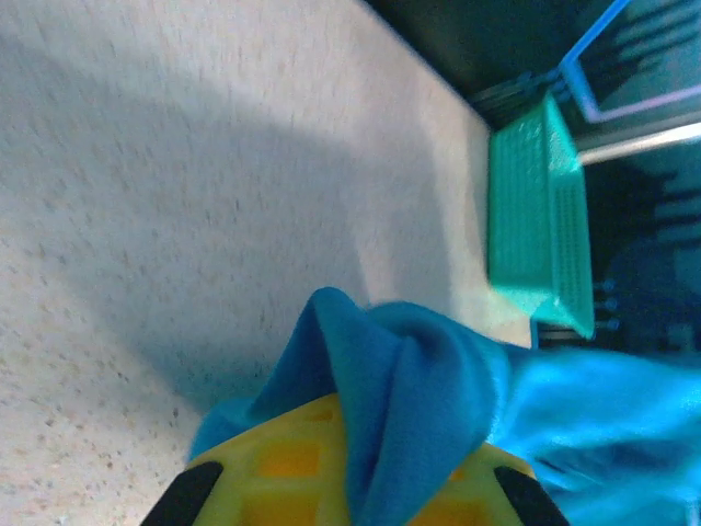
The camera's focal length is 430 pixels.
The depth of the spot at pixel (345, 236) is 0.395 m.
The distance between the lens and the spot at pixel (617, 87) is 0.666 m.
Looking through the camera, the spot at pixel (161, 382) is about 0.245 m away.
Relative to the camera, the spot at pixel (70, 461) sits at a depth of 0.206 m.
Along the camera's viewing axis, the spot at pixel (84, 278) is 0.220 m out.
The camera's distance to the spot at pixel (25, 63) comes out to 0.210 m.
